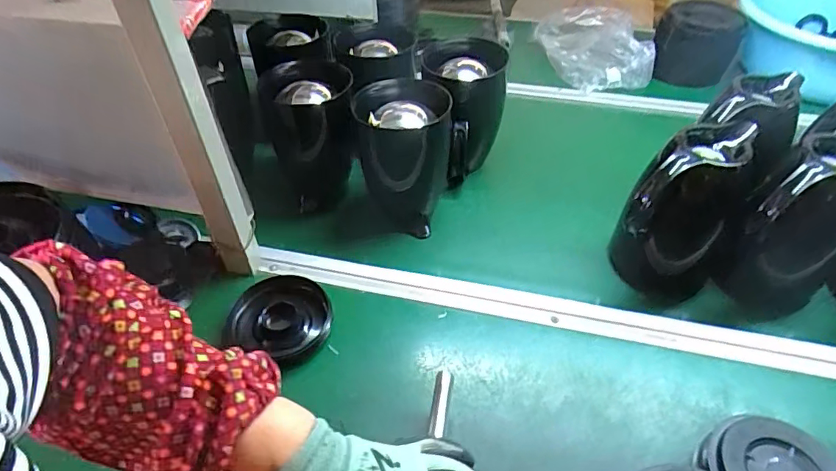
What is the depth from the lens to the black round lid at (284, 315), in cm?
61.7
